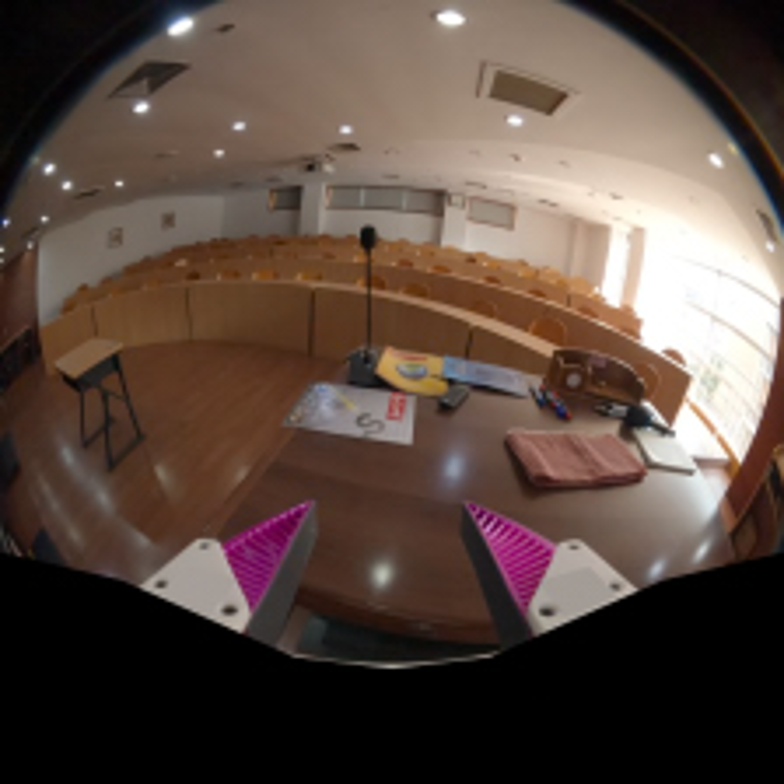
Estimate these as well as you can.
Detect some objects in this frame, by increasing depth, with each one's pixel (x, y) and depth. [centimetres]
- pink folded towel: [551, 460], 58.9 cm
- black desktop microphone: [362, 362], 87.9 cm
- blue booklet: [467, 372], 96.5 cm
- wooden chair: [645, 372], 186.3 cm
- wooden chair: [547, 327], 269.1 cm

